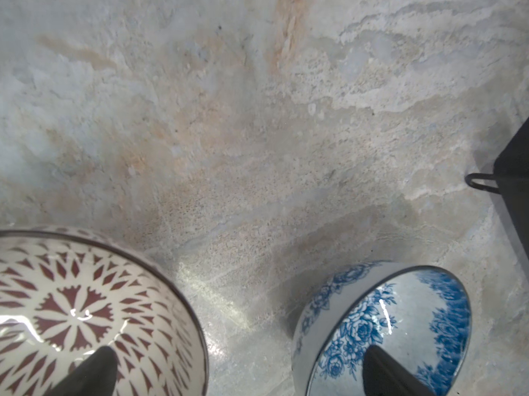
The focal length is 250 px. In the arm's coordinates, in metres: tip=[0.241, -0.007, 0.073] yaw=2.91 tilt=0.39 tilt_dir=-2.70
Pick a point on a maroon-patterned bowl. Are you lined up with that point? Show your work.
Maroon-patterned bowl: pixel (39, 326)
Spot straight below the gripper: (204, 280)
Error right in the picture ~ -0.082 m
Error up in the picture ~ -0.007 m
Picture right, in the arm's axes = (cos(yaw), sin(yaw)) = (cos(2.91), sin(2.91)) = (-0.973, 0.230)
Picture up, in the arm's axes = (-sin(yaw), cos(yaw)) = (-0.230, -0.973)
Move = error right * picture right + error up * picture up = -0.082 * (-0.973, 0.230) + (-0.007) * (-0.230, -0.973) = (0.081, -0.012) m
Goal = tip + move = (0.241, -0.007) + (0.081, -0.012) = (0.322, -0.019) m
Distance to move = sqrt(0.081**2 + (-0.012)**2) = 0.082 m
Lined up (within 0.02 m)? 0.082 >= 0.02, so no
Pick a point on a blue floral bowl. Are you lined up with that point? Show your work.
Blue floral bowl: pixel (386, 334)
Spot straight below the gripper: (204, 280)
Error right in the picture ~ 0.131 m
Error up in the picture ~ -0.052 m
Picture right, in the arm's axes = (cos(yaw), sin(yaw)) = (cos(2.91), sin(2.91)) = (-0.973, 0.230)
Picture up, in the arm's axes = (-sin(yaw), cos(yaw)) = (-0.230, -0.973)
Move = error right * picture right + error up * picture up = 0.131 * (-0.973, 0.230) + (-0.052) * (-0.230, -0.973) = (-0.116, 0.081) m
Goal = tip + move = (0.241, -0.007) + (-0.116, 0.081) = (0.125, 0.074) m
Distance to move = sqrt((-0.116)**2 + 0.081**2) = 0.141 m
Lined up (within 0.02 m)? 0.141 >= 0.02, so no
